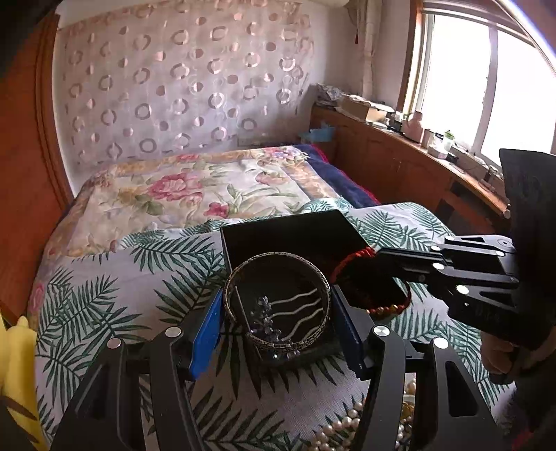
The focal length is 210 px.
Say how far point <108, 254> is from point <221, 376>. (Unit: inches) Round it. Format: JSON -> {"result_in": 8}
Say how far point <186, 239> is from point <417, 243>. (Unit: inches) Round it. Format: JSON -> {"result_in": 13}
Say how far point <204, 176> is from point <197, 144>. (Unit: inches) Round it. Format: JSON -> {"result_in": 39}
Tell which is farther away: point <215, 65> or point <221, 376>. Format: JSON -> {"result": "point <215, 65>"}
